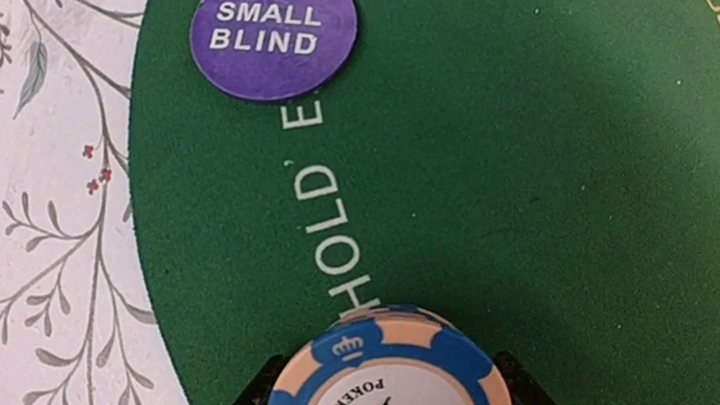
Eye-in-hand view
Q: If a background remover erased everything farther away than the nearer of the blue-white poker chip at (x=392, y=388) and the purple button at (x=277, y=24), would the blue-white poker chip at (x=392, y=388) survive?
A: Yes.
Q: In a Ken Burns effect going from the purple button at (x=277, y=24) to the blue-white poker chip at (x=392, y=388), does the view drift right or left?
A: Right.
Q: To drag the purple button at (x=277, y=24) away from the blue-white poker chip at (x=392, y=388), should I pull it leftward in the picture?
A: Yes.
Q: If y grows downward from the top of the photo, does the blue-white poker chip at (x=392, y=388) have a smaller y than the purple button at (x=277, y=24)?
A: No.
